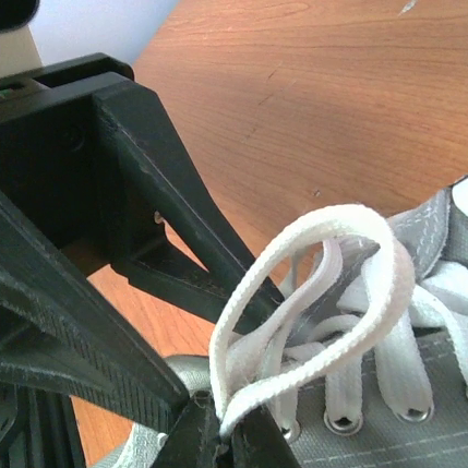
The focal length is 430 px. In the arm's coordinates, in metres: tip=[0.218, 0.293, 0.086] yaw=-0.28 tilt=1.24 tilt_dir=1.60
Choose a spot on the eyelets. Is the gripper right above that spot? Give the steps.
Eyelets: pixel (416, 412)
Spot straight below the gripper: (224, 412)
Error right in the image ≈ 0.029 m
Error up in the image ≈ 0.004 m
Image right, in the arm's axes = (cos(yaw), sin(yaw)) = (cos(-0.28), sin(-0.28)) = (0.961, -0.276)
Image up, in the arm's axes = (-sin(yaw), cos(yaw)) = (0.276, 0.961)
Move = error right × image right + error up × image up = 0.029 × (0.961, -0.276) + 0.004 × (0.276, 0.961) = (0.029, -0.004) m
Goal = tip + move = (0.218, 0.293) + (0.029, -0.004) = (0.247, 0.289) m
Distance to move = √(0.029² + (-0.004)²) = 0.029 m
Lined up (within 0.02 m)? 0.029 ≥ 0.02, so no
